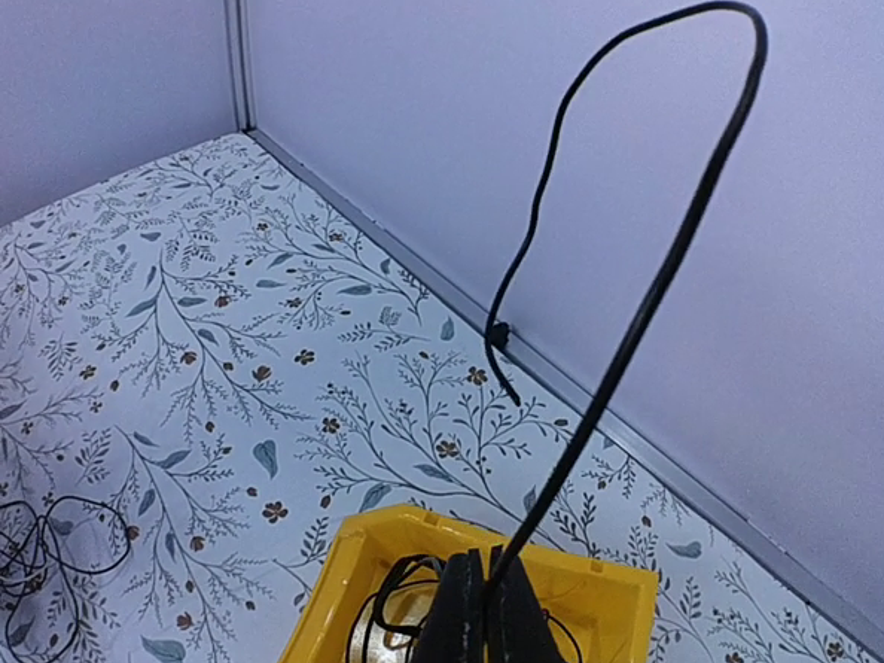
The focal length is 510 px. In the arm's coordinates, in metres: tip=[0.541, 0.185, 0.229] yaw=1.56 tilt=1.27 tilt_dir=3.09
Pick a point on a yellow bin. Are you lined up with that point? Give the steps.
Yellow bin: pixel (603, 602)
Going straight down, the gripper lands: below the picture
Gap right in the picture ≈ 0.087 m
Gap up in the picture ≈ 0.037 m
Picture right, in the arm's axes = (cos(yaw), sin(yaw)) = (cos(1.56), sin(1.56)) = (0.011, 1.000)
Picture up, in the arm's axes = (-sin(yaw), cos(yaw)) = (-1.000, 0.011)
Move = gap right · picture right + gap up · picture up = 0.087 · (0.011, 1.000) + 0.037 · (-1.000, 0.011) = (-0.036, 0.087) m
New position = tip + move = (0.541, 0.185) + (-0.036, 0.087) = (0.505, 0.272) m
Distance to move = √((-0.036)² + 0.087²) = 0.094 m
Lined up (within 0.02 m)? 0.094 ≥ 0.02, so no
